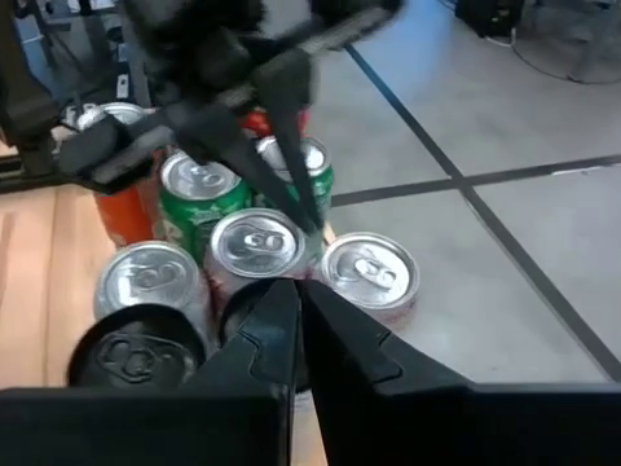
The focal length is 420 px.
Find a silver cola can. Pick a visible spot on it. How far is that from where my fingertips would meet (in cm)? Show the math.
Where the fingertips would meet: at (306, 300), depth ≈ 10.9 cm
Silver cola can: at (153, 276), depth ≈ 23.4 cm
Ahead = object depth - fingertip depth = 23.4 - 10.9 = 12.5 cm
Right of the fingertips ≈ -7.3 cm
Down from the fingertips ≈ 0.8 cm
Distance = sqrt(ahead^2 + right^2 + down^2) = sqrt(12.5^2 + (-7.3)^2 + 0.8^2) = 14.5 cm
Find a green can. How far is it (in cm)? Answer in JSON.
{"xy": [205, 193], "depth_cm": 27.7}
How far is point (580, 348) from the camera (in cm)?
143.1
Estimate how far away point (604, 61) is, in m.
2.925
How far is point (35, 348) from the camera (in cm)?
48.2
